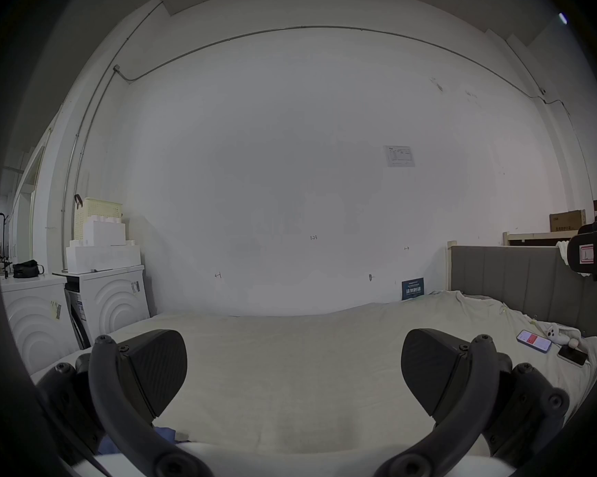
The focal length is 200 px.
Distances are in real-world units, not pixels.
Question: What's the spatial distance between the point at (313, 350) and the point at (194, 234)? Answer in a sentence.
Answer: The distance is about 105.1 cm.

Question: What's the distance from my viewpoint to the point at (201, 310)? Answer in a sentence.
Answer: Its depth is about 119.5 cm.

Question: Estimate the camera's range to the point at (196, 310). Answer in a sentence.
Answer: I'd say 119.8 cm.

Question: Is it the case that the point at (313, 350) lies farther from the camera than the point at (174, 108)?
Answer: no

